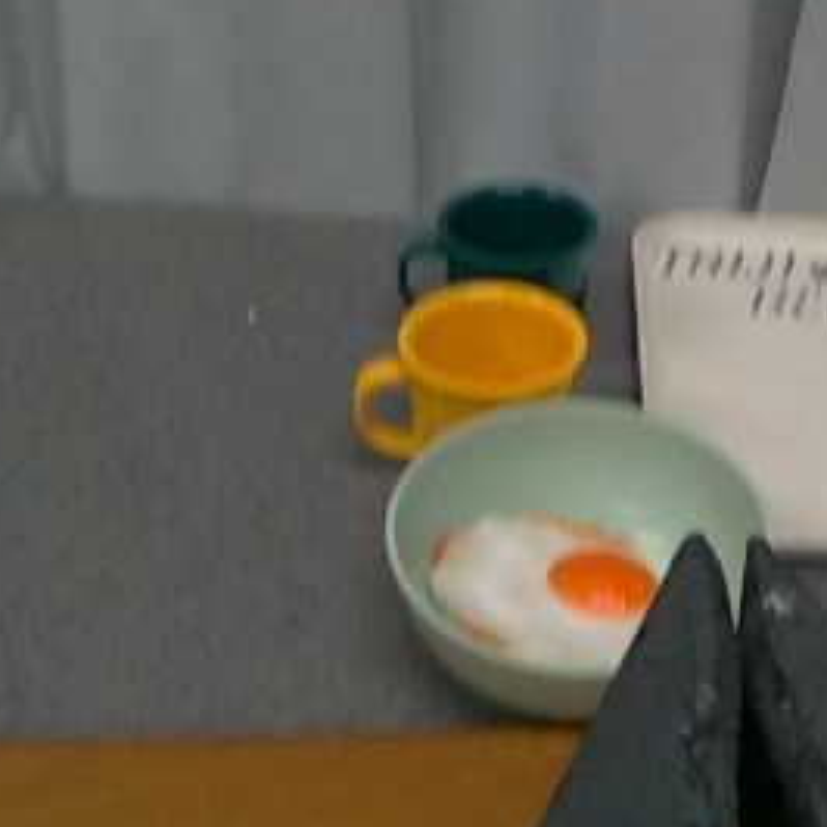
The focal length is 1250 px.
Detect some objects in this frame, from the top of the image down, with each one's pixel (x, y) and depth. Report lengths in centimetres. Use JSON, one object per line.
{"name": "dark green mug", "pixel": [542, 234], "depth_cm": 61.3}
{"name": "yellow mug", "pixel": [467, 346], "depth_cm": 52.8}
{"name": "light green bowl", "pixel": [614, 464], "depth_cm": 48.4}
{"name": "fried egg", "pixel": [545, 589], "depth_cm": 44.2}

